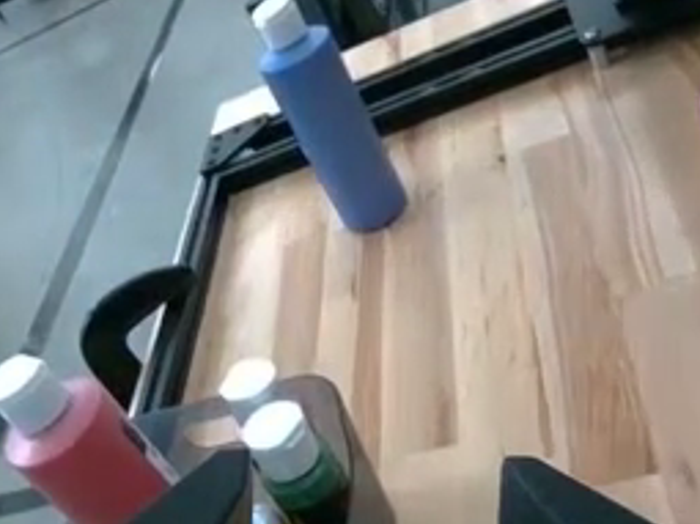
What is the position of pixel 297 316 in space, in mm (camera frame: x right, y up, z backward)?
(-36, -37, -592)

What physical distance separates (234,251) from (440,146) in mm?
174

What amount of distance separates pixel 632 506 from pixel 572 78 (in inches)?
14.74

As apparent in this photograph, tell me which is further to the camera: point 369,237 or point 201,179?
point 201,179

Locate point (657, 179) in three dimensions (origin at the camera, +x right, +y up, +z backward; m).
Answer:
(0.180, 0.047, -0.543)

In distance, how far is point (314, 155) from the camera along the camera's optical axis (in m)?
0.60

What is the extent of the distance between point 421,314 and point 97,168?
294.6 centimetres

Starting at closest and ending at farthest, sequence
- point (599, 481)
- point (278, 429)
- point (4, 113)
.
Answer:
point (278, 429) → point (599, 481) → point (4, 113)

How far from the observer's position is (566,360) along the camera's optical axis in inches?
18.26

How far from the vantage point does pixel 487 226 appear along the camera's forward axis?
0.58 m

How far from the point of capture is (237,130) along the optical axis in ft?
2.65

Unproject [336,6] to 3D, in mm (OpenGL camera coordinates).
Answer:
(-33, 530, -1929)

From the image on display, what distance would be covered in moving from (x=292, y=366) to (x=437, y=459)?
0.14m

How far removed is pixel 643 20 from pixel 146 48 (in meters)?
3.65

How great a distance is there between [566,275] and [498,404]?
0.317 ft

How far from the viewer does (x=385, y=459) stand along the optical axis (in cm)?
46.3

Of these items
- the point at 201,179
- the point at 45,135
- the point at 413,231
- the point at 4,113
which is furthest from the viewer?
the point at 4,113

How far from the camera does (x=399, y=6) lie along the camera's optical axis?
259.9cm

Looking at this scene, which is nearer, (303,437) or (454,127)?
(303,437)

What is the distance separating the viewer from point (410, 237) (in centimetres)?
60.7

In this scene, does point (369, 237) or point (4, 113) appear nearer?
point (369, 237)

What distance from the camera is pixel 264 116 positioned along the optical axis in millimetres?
797

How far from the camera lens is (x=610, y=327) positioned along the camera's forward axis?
46.8cm
